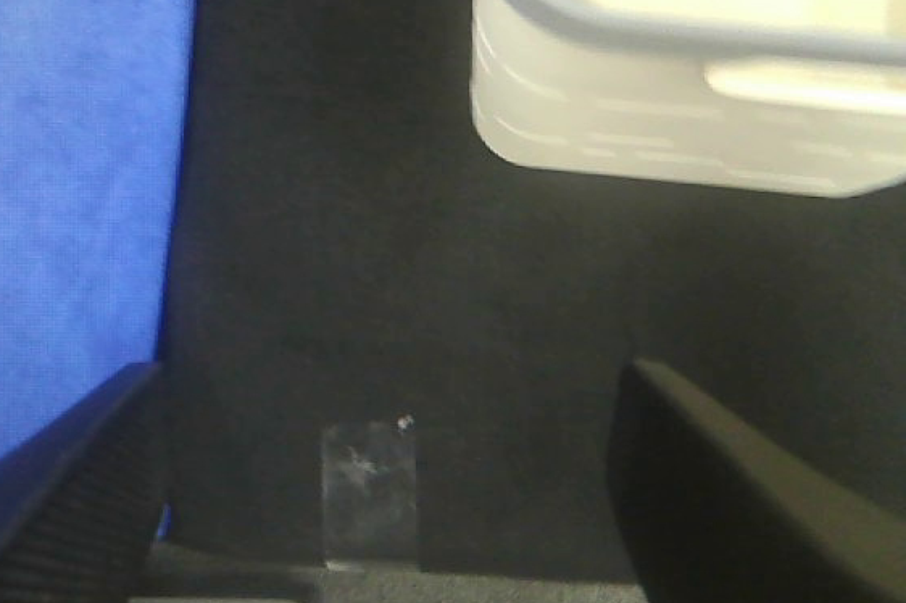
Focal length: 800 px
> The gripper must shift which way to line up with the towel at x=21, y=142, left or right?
left
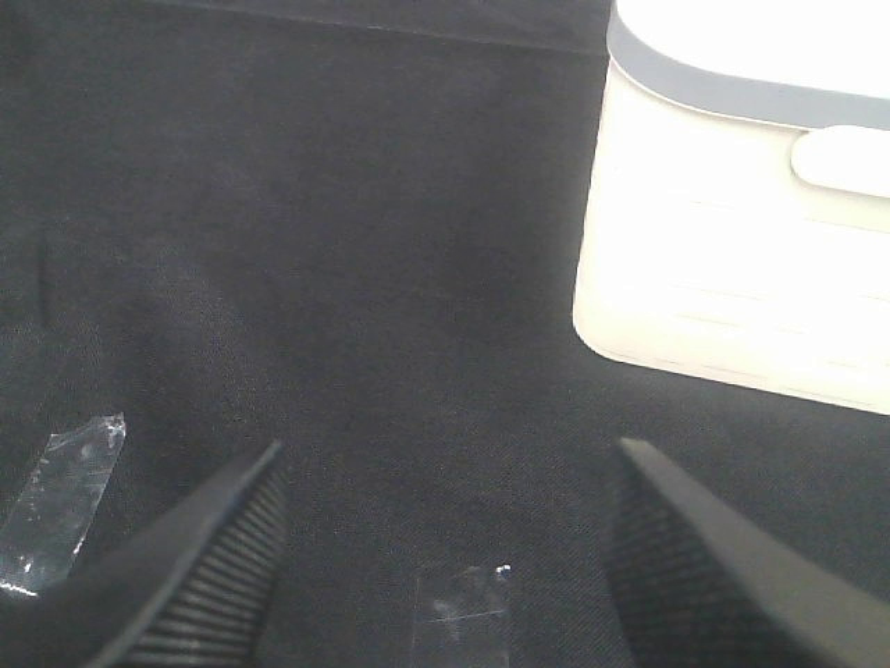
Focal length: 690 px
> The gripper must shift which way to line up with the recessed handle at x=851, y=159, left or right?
right
